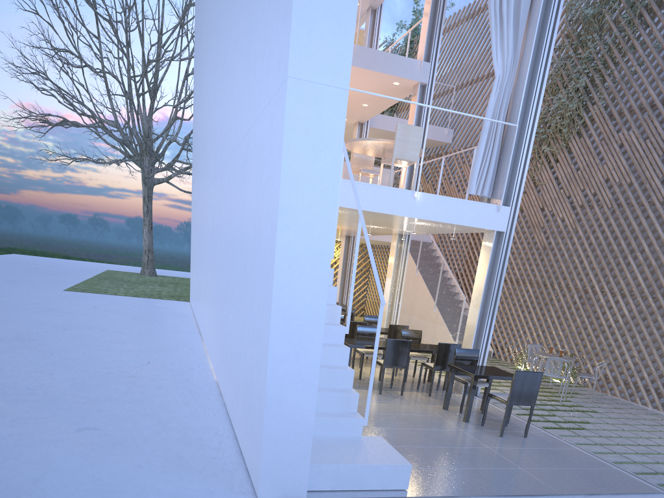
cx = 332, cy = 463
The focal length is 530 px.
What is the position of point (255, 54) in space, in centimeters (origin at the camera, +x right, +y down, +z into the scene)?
(-31, -165, 216)

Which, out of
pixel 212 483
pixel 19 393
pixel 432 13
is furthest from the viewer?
pixel 432 13

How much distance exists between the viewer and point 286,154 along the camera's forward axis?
1.65 meters

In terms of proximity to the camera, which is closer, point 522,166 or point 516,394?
point 516,394

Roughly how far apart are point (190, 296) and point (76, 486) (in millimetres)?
7065

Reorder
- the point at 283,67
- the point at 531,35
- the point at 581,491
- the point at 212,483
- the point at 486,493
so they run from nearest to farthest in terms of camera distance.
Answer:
the point at 283,67, the point at 212,483, the point at 486,493, the point at 581,491, the point at 531,35

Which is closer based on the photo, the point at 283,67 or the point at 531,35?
the point at 283,67

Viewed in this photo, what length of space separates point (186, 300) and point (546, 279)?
5.83 metres

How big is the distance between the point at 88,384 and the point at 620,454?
331 centimetres

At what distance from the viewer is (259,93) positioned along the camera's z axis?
6.81ft

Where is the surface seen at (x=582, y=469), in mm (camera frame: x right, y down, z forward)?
(1344, 30, 2862)

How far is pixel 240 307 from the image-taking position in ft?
8.54

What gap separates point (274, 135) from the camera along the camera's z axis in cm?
177

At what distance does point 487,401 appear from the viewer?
3.40m

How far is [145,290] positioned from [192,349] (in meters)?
5.79

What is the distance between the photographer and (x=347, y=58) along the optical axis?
5.24 ft

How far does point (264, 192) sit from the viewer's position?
1.96 metres

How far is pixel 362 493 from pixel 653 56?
16.9ft

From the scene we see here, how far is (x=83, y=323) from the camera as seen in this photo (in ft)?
18.2

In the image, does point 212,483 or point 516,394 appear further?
point 516,394

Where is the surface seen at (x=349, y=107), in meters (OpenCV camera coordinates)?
(0.20, -4.11, 6.15)

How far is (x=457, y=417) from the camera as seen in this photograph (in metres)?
3.59

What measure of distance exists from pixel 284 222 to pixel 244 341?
0.81 meters
